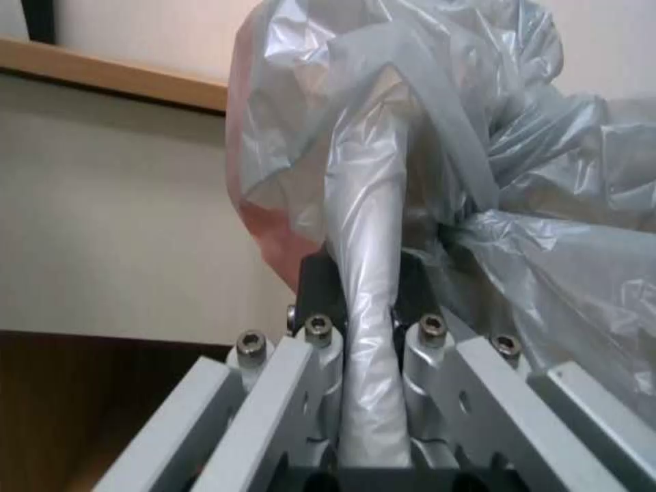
Q: how far away is the surface at (481, 127) from the camera in this shot
In centimeters, please. Roughly is fine. Return JSON.
A: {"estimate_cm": 14}
Q: how far away is the surface at (194, 89) from the camera in this shot
In centimeters, please. Roughly is fine. Return JSON.
A: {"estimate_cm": 22}
Q: how far away is the surface at (270, 87) from the camera in this shot
In centimeters, please. Roughly is fine. Return JSON.
A: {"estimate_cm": 13}
Q: how far away is the surface at (204, 294) from the camera in this shot
In centimeters, please. Roughly is fine. Return JSON.
A: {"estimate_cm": 27}
Q: how far away is the surface at (371, 126) from the camera in this shot
In centimeters, please. Roughly is fine. Return JSON.
A: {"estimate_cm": 12}
Q: how far away is the surface at (100, 98) from the camera in this shot
In centimeters, please. Roughly is fine. Return JSON.
A: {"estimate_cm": 23}
